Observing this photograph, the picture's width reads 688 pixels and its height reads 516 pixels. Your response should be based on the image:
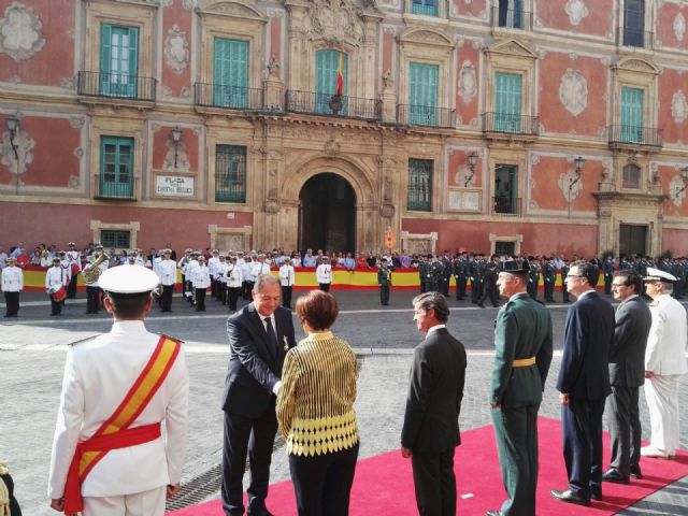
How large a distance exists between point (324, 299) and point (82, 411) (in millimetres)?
1543

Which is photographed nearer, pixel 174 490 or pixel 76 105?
pixel 174 490

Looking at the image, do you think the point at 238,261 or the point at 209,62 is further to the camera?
the point at 209,62

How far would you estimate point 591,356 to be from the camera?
232 inches

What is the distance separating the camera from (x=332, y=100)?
27.6 m

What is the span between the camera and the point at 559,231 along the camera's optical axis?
104 ft

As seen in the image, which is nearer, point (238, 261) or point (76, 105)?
point (238, 261)

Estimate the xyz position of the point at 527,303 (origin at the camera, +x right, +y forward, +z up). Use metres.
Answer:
(1.47, 5.39, -0.37)

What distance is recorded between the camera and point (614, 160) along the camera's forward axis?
1293 inches

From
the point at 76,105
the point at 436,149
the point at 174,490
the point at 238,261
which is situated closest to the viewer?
the point at 174,490

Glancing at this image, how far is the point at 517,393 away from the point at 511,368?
22cm

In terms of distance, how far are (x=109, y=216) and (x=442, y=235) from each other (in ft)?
45.3

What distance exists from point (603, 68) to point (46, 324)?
28.1m

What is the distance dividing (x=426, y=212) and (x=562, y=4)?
12299mm

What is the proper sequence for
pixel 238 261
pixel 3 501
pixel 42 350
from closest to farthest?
pixel 3 501 < pixel 42 350 < pixel 238 261

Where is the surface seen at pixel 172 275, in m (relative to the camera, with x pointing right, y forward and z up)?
(-4.86, 19.06, -0.50)

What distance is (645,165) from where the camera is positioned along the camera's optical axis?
110 ft

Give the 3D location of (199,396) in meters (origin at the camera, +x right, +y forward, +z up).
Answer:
(-1.94, 9.04, -1.86)

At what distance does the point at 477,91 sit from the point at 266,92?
9.97 meters

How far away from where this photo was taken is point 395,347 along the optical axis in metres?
13.3

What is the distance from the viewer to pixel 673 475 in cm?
654

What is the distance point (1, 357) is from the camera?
37.7 feet

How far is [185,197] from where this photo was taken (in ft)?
84.4
